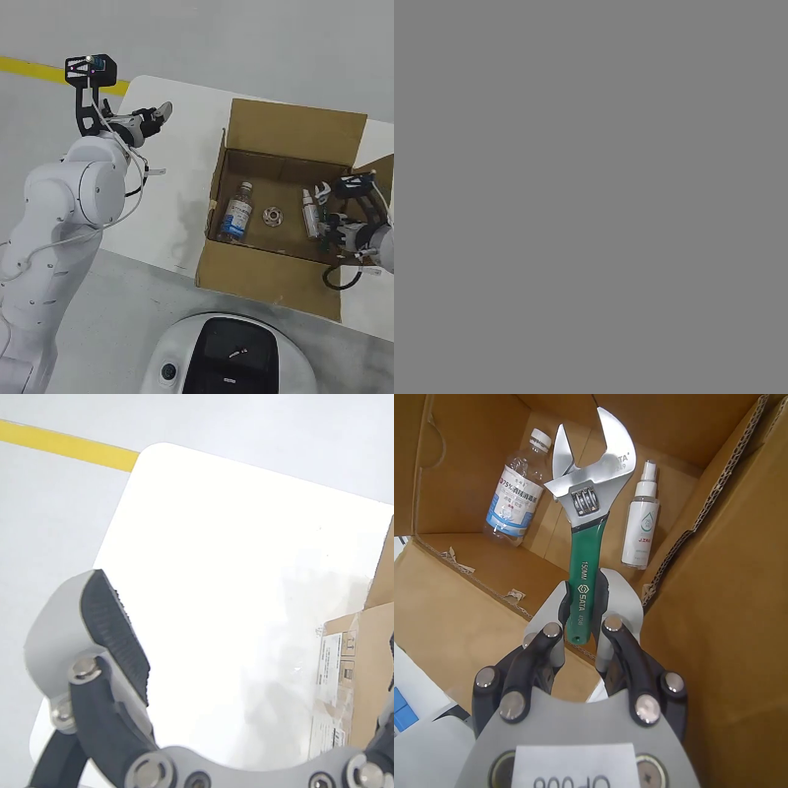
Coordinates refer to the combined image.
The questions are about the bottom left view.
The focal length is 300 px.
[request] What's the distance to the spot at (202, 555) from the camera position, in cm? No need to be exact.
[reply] 53 cm
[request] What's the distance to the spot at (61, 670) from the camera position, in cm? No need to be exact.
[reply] 9 cm
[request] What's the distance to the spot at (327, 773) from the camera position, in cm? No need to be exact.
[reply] 6 cm
